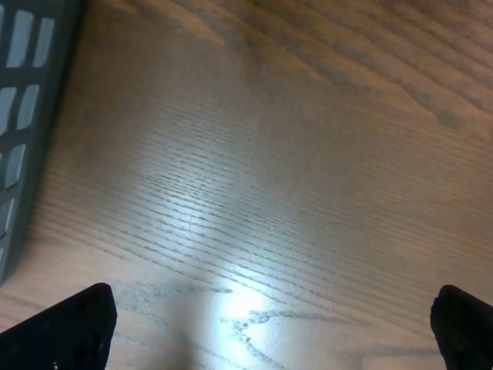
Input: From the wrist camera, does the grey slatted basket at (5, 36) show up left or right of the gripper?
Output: The answer is left.
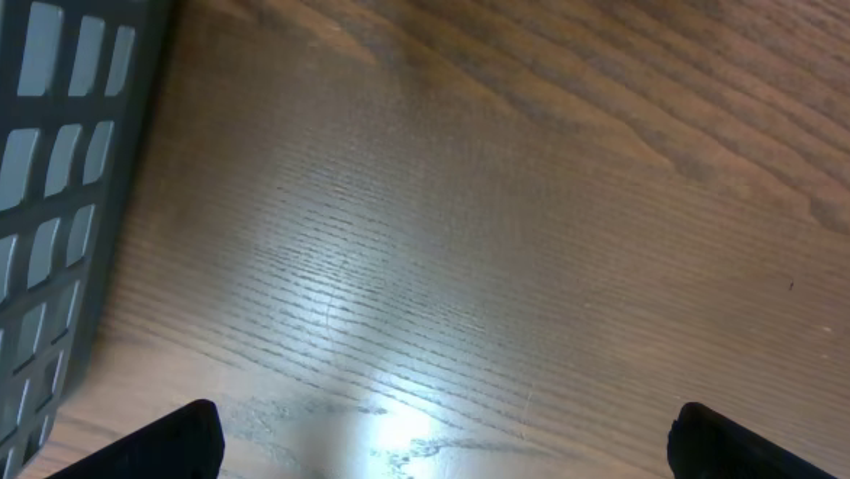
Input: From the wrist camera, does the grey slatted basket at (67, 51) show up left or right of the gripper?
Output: The answer is left.
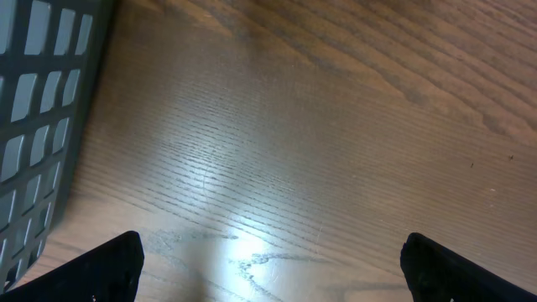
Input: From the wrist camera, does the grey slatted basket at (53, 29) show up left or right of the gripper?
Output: The answer is left.
